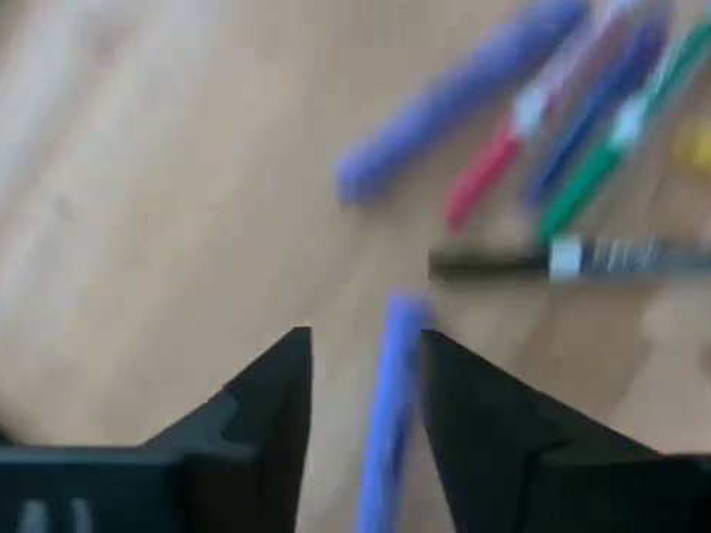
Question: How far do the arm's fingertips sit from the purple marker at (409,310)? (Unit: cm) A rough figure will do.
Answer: 10 cm.

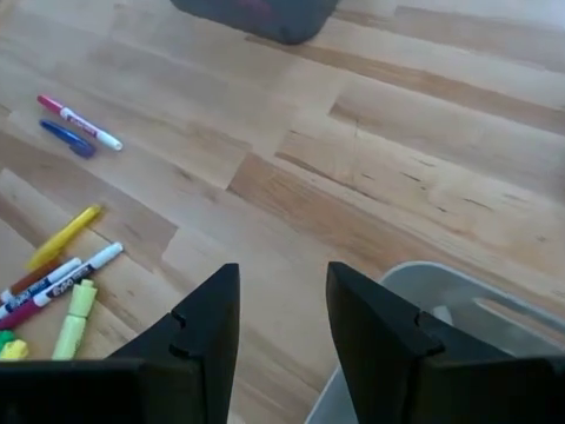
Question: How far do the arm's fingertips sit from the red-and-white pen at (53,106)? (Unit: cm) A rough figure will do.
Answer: 38 cm.

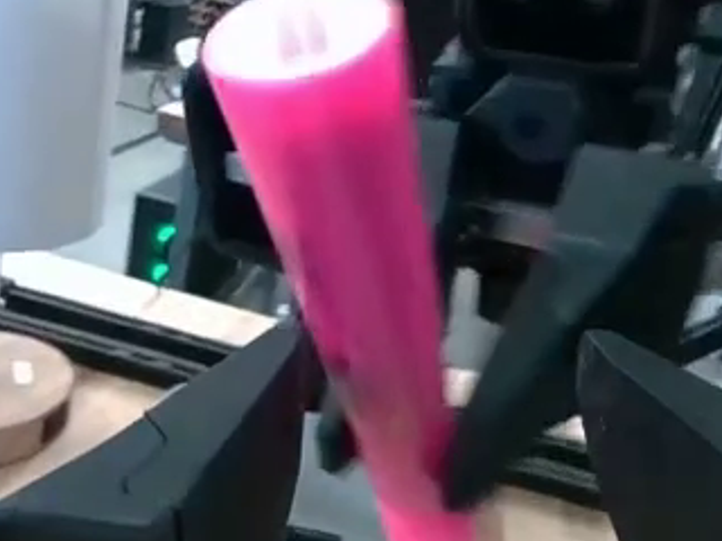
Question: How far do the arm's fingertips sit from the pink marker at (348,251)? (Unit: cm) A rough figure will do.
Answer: 3 cm.

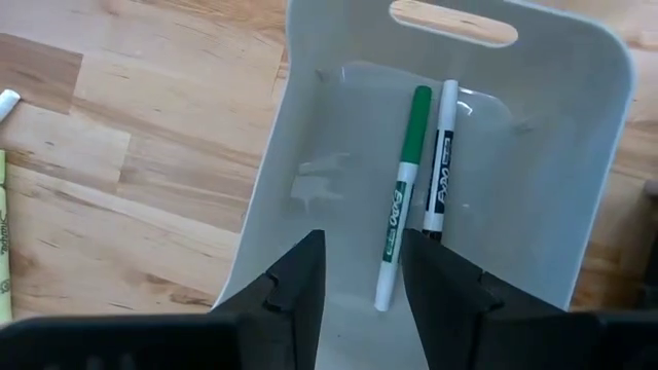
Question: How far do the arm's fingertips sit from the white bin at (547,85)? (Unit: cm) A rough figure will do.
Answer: 13 cm.

